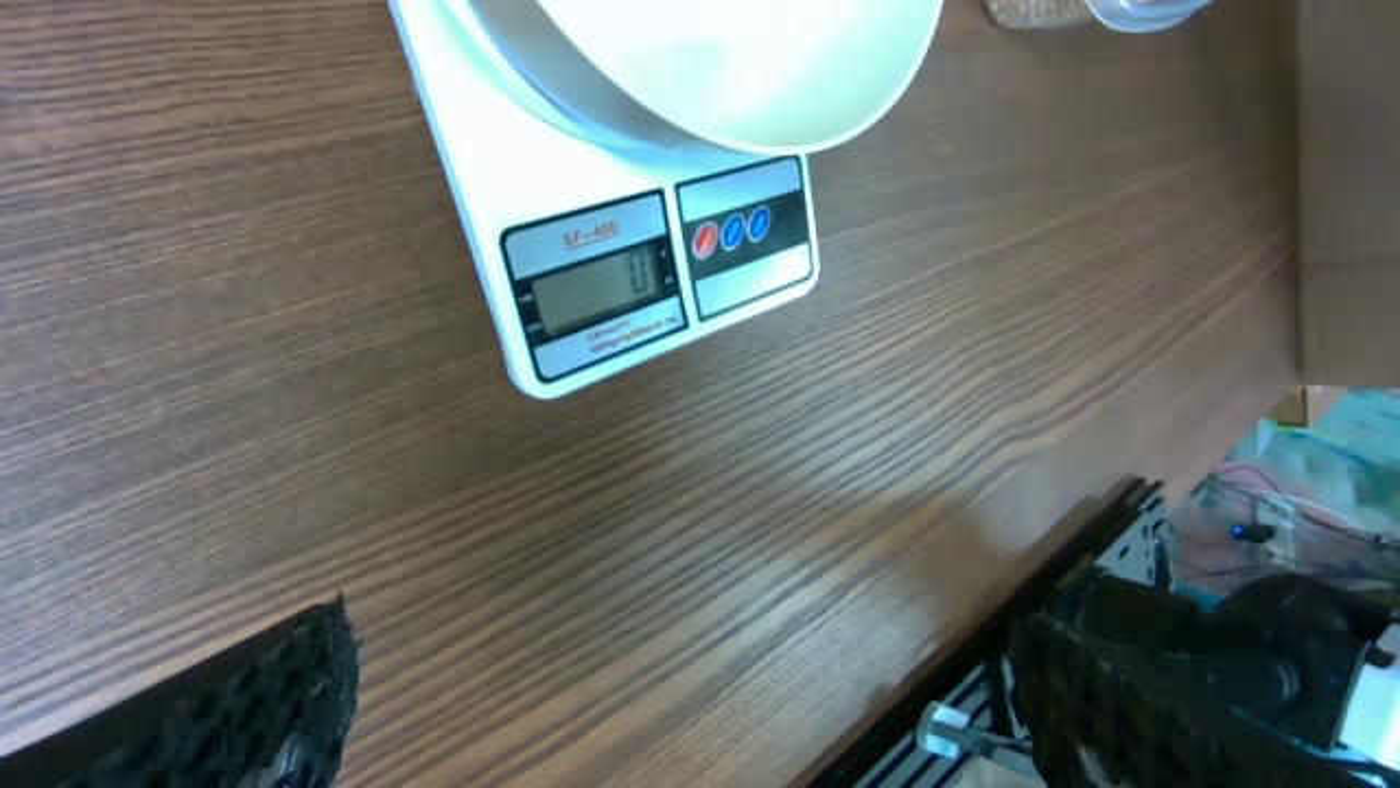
Edge to edge, the display at pixel <609, 283> spans 0.7 in.
